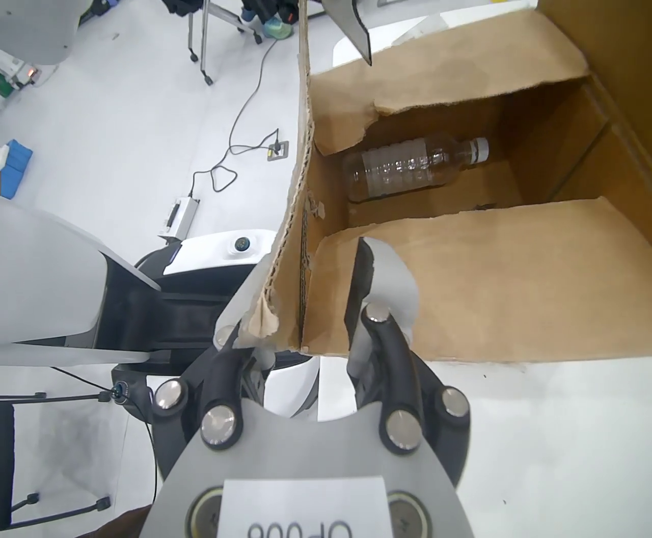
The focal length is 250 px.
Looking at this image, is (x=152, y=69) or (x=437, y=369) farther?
(x=152, y=69)

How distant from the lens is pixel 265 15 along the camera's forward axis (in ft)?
4.961

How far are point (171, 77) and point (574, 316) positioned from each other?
262.3 cm

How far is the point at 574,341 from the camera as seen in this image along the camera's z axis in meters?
0.129

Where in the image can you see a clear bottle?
[418, 164]

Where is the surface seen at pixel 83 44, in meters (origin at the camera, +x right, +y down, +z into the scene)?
(-2.927, -2.725, 2.657)

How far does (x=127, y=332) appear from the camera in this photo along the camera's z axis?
25.35 inches

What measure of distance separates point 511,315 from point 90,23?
212.58 inches

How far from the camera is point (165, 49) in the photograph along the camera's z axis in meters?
2.019

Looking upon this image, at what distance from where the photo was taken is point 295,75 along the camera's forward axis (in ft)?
4.770

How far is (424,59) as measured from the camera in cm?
21.3

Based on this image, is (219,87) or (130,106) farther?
(130,106)

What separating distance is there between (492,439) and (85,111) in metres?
3.279

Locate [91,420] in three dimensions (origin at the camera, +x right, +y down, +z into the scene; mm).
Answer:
(-1117, 771, 1116)

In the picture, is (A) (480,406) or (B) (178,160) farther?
(B) (178,160)

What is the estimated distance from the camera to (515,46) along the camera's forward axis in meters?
0.188

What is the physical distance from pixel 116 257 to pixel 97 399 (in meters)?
1.118

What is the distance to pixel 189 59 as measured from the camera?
1.859 meters
